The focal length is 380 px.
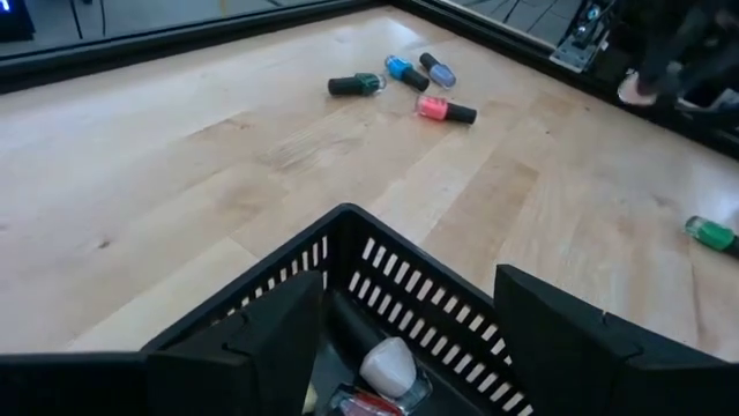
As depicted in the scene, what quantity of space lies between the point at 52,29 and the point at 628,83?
2.638m

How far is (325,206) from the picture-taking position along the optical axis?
0.258 metres

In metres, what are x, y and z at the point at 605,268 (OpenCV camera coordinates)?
(0.175, 0.043, 0.279)

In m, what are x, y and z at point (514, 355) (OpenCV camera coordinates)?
(0.035, 0.036, 0.093)

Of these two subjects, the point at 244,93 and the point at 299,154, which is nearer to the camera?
the point at 299,154

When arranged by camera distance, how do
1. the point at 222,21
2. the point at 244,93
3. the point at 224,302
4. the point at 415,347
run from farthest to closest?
the point at 222,21 → the point at 244,93 → the point at 415,347 → the point at 224,302

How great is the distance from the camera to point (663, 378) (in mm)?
51

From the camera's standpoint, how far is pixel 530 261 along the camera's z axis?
0.871ft

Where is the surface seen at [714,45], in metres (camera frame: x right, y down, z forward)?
(0.254, -0.124, 0.276)

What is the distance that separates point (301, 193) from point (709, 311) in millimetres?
308

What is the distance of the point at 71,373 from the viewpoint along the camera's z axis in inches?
1.42

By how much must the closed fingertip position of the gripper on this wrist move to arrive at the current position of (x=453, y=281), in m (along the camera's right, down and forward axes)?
(0.026, 0.012, 0.059)

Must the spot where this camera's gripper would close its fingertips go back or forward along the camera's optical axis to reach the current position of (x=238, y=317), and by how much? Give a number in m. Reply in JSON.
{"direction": "back", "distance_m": 0.038}

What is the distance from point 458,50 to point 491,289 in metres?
0.426

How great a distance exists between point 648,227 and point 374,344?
292 mm

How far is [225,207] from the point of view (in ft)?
0.776

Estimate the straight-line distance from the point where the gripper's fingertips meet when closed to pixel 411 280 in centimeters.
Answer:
8.3

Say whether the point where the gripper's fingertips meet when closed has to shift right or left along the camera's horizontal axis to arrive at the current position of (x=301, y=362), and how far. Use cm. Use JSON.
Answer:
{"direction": "left", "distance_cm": 2.6}

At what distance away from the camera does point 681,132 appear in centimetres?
50.8

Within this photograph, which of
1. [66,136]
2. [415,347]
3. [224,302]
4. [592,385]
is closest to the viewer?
[592,385]

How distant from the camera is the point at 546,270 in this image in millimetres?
262

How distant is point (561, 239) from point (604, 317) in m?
0.243

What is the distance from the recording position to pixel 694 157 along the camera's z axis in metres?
0.466

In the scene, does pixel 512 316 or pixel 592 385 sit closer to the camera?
pixel 592 385

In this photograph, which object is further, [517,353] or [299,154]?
[299,154]

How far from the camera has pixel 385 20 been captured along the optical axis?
573 mm

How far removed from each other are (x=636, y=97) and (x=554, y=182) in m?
0.093
